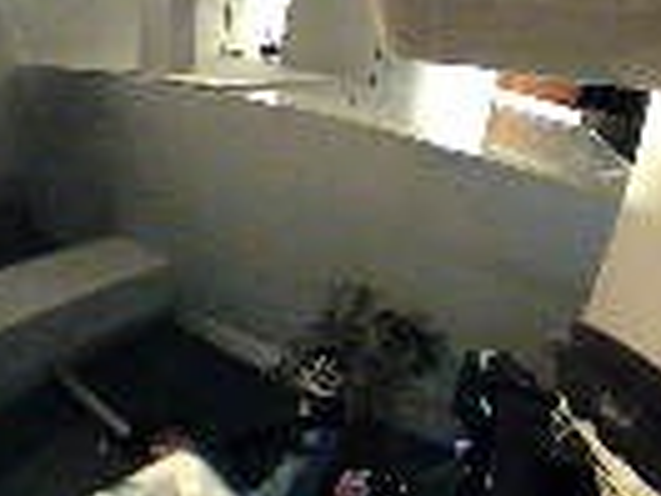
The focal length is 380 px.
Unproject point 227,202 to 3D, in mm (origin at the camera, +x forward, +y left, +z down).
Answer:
(2681, 714, -306)

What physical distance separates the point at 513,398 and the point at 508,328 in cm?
116.0

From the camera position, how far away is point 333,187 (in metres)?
2.20

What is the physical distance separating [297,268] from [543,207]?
1568mm

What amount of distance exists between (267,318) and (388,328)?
3.350ft

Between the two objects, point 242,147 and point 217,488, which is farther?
point 242,147

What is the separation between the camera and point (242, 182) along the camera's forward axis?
8.361 feet

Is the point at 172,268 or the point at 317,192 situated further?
the point at 172,268

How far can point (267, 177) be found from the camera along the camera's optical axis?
2428mm

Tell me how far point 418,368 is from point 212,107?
2.14m

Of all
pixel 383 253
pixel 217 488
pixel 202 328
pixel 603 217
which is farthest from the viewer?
pixel 202 328

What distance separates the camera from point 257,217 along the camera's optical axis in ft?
8.47

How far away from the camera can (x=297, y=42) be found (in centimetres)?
410.1

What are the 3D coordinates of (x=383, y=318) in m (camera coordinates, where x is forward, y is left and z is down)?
(2.278, -0.305, 0.425)

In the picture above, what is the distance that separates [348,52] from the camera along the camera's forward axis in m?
3.88

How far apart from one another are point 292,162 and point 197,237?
3.708 ft

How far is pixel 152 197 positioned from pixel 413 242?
2232mm

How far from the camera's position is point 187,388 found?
107.10 inches

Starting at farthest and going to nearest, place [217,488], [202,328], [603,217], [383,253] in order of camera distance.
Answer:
[202,328] > [383,253] > [603,217] > [217,488]

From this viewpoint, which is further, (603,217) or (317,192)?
(317,192)

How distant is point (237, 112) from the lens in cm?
239.7

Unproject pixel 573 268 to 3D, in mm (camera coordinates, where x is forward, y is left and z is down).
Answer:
(1621, -1189, 99)

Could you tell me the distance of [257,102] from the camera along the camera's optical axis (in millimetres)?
2293
